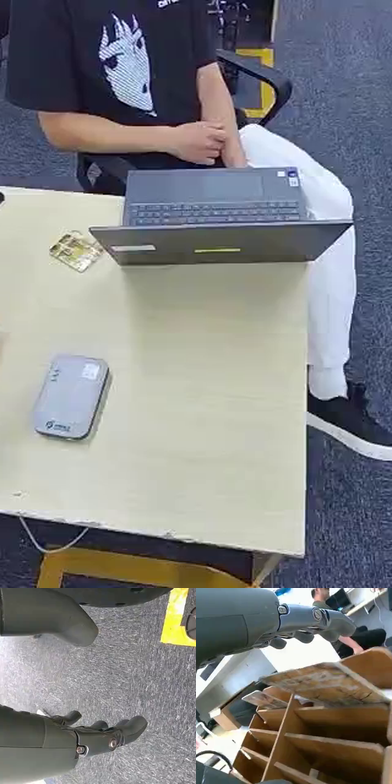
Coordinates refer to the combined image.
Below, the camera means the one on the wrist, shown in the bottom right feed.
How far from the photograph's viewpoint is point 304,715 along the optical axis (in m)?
0.150

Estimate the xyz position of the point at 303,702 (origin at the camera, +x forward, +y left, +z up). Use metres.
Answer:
(0.157, -0.009, -0.014)

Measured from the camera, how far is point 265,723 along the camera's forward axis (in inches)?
9.42

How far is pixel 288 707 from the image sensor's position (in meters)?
0.154

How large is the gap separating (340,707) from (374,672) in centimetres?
3.2

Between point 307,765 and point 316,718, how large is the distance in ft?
0.170

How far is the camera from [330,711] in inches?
4.77

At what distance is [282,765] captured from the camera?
5.24 inches

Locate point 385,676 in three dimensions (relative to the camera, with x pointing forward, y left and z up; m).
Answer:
(0.108, -0.058, 0.006)

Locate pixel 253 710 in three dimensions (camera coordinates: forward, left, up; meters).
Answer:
(0.524, 0.117, -0.073)

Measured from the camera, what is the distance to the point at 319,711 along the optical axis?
0.130 meters

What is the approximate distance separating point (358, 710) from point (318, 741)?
33 mm

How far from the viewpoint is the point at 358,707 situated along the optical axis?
0.329 feet

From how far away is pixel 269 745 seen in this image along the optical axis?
0.206 m

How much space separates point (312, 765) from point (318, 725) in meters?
0.043

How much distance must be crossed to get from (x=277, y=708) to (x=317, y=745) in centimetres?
8.0

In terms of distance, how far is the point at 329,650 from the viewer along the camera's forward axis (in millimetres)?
466
